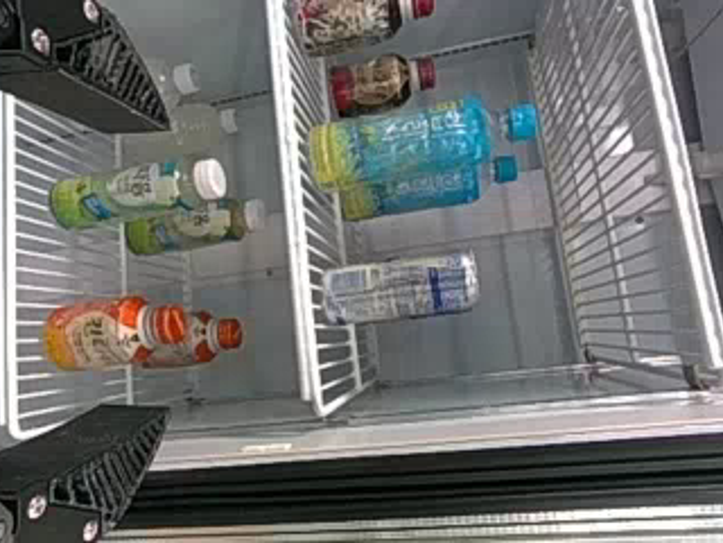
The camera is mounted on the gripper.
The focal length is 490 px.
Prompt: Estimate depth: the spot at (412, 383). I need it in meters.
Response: 0.678

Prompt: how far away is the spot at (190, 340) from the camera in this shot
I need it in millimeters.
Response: 574

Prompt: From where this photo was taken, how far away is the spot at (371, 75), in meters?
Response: 0.592

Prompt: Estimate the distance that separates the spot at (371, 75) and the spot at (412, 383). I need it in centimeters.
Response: 40.4

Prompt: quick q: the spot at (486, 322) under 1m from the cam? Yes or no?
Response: Yes.

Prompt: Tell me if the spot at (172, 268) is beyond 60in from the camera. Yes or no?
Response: No.

